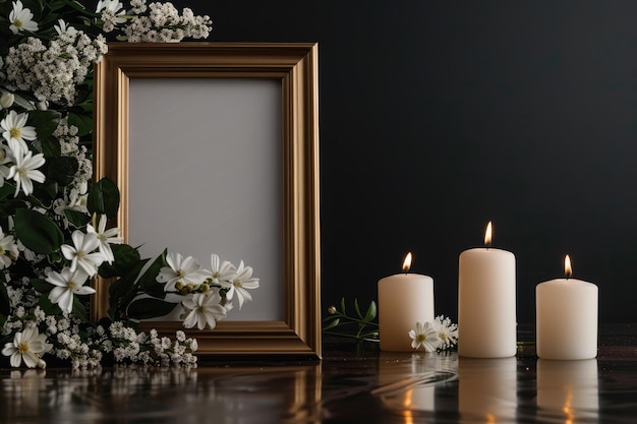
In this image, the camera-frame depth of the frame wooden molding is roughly 1.27m.
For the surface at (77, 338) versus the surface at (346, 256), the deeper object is the surface at (346, 256).
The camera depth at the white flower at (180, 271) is 1.23m.
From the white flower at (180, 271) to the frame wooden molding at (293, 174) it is 0.16m.
